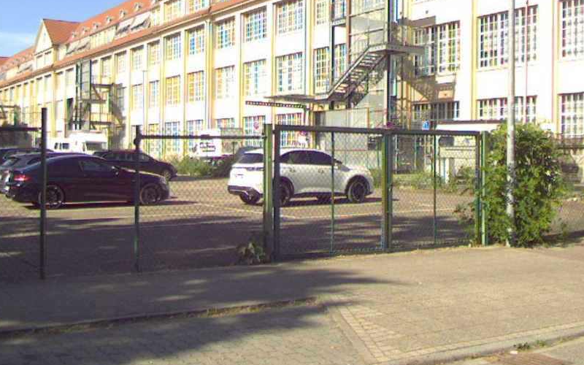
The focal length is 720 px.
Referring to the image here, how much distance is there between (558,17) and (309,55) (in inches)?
945

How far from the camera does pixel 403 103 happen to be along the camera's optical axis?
173ft

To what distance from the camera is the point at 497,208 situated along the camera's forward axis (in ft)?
38.8

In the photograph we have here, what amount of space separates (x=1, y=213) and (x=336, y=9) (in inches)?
1833

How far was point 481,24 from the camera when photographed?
47.8 meters

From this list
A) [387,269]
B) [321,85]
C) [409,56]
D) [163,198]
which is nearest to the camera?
[387,269]

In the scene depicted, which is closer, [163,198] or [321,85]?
[163,198]

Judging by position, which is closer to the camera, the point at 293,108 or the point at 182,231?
the point at 182,231

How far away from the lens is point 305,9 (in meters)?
62.2

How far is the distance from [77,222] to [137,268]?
19.9ft

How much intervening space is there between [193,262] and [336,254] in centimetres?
195

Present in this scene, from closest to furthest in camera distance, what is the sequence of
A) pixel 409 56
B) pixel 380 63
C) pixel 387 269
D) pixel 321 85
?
pixel 387 269 → pixel 380 63 → pixel 409 56 → pixel 321 85

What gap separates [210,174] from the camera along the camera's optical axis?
36.3m

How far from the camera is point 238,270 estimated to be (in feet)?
27.8

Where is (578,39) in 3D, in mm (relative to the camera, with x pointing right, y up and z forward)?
(16161, 7840, 41659)

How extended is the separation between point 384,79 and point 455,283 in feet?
132

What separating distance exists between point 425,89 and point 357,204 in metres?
33.3

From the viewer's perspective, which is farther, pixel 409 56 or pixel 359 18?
pixel 409 56

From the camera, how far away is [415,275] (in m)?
8.54

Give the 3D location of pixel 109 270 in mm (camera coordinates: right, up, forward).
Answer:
(-2380, -1094, 9242)

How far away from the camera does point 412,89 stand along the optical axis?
52.2 meters

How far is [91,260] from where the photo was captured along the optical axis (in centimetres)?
998

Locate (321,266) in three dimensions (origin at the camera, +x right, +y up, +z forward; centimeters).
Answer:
(35, -98, 896)
